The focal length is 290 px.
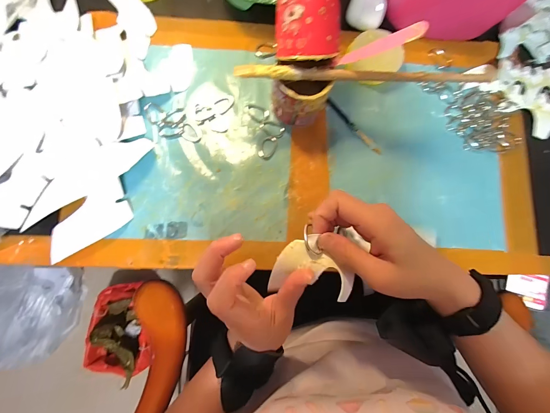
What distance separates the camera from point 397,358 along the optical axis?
32.4cm

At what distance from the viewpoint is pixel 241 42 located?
0.372m

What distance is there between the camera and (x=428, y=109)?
0.387 metres

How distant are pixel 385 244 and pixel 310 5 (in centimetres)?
21.6

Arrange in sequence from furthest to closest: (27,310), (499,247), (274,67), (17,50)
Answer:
(27,310) → (499,247) → (17,50) → (274,67)

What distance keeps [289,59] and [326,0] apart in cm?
5.6

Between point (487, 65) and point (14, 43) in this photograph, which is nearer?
point (14, 43)

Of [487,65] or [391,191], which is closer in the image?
[391,191]

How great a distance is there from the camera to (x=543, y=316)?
3.278 feet

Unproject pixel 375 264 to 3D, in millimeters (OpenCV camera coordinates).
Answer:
(79, 46, 225)

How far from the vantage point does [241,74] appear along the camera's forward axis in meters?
0.285

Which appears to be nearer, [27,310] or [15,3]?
[15,3]

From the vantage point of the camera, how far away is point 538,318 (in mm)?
1017

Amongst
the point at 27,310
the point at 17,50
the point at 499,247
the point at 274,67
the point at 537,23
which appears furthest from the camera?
the point at 27,310

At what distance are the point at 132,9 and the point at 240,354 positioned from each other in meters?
0.418

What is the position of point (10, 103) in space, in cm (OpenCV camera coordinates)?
(-28.2, -11.0, 30.4)

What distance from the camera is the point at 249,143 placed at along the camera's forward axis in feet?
1.152

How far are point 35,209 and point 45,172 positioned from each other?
0.148ft

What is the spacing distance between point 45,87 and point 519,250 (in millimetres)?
587

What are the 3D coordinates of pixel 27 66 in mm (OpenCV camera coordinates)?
(-268, -151, 308)

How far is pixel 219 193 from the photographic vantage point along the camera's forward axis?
0.341 m

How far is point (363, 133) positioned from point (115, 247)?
0.327 m

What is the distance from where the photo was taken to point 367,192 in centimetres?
35.3
